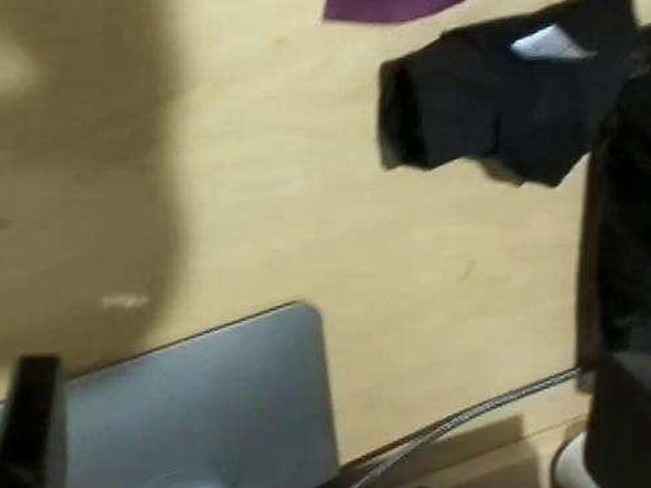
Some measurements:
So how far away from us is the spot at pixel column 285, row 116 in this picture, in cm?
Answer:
55 centimeters
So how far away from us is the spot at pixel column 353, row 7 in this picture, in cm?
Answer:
54 centimeters
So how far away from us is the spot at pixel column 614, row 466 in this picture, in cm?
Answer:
16 centimeters
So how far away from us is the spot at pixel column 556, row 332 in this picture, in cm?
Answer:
74 centimeters
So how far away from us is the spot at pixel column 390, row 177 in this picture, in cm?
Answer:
61 centimeters
